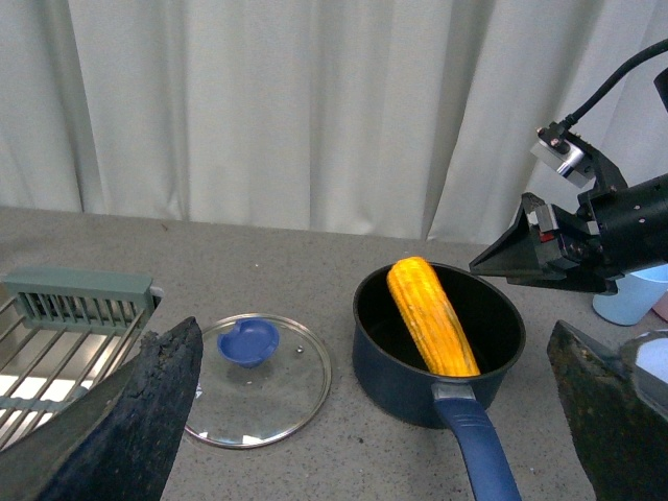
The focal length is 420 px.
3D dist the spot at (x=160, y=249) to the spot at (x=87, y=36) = 30.1 centimetres.
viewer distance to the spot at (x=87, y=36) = 54.5 centimetres.
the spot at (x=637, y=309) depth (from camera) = 52.6 centimetres.
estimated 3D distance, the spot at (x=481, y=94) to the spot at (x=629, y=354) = 37.2 centimetres.
